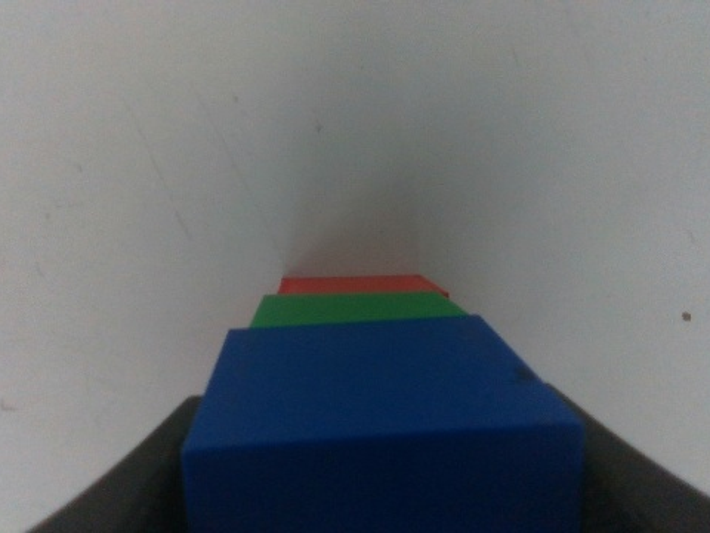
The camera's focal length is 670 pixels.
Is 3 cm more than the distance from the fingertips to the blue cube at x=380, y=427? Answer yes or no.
Yes.
